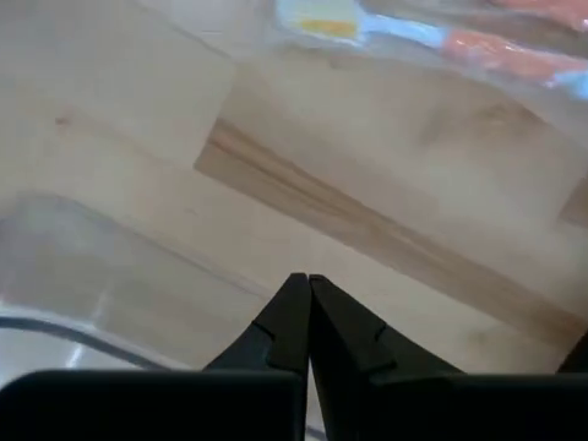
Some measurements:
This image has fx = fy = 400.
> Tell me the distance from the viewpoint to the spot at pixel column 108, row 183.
Roughly 15.1 cm from the viewpoint.
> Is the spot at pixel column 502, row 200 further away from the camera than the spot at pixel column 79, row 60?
Yep
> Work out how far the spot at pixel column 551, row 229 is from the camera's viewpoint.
Around 19.1 cm.
